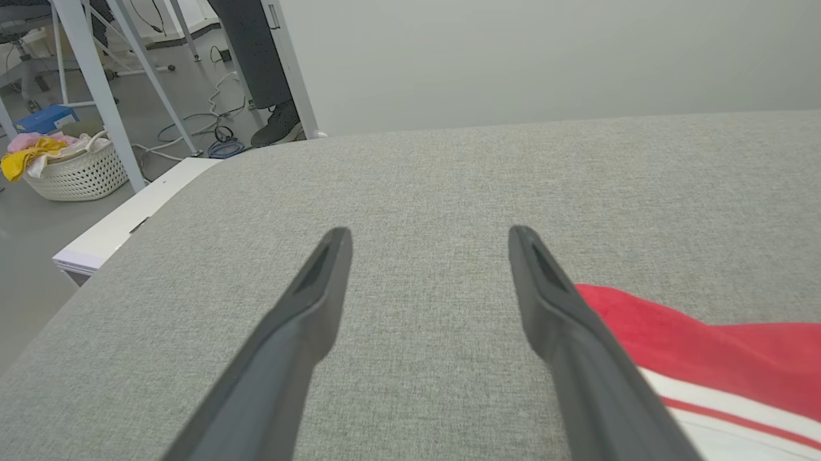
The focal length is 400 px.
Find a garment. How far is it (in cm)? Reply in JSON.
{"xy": [15, 160], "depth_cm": 107.5}
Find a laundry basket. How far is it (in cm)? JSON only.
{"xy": [79, 178], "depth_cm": 114.5}
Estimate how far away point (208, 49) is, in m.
2.48
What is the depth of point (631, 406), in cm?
6.0
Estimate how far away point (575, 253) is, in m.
0.24
